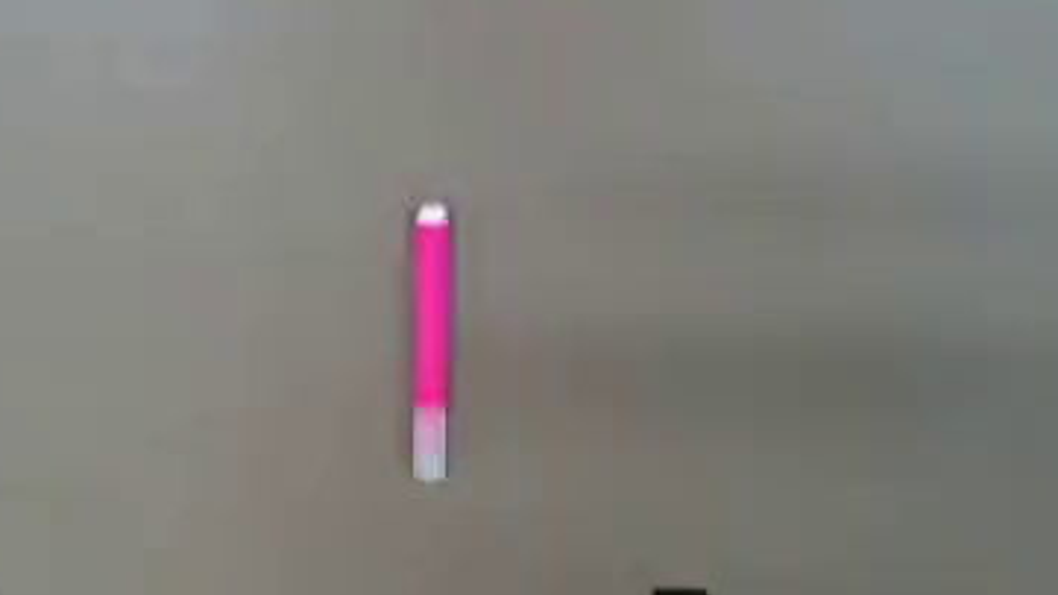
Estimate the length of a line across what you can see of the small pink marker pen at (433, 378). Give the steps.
Physical size ~ 13.5 cm
Edge pixels: (433, 203), (433, 482)
Size in the image = 482 - 203 = 279 px
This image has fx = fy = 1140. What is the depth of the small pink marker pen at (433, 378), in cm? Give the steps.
Depth = focal length * physical size / size in the image = 1140 * 13.5 / 279 = 55.2 cm
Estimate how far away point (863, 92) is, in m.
0.531
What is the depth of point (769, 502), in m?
0.559
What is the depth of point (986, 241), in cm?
53.9
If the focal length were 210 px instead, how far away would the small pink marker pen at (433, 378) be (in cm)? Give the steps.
Depth = focal length * physical size / size in the image = 210 * 13.5 / 279 = 10.2 cm
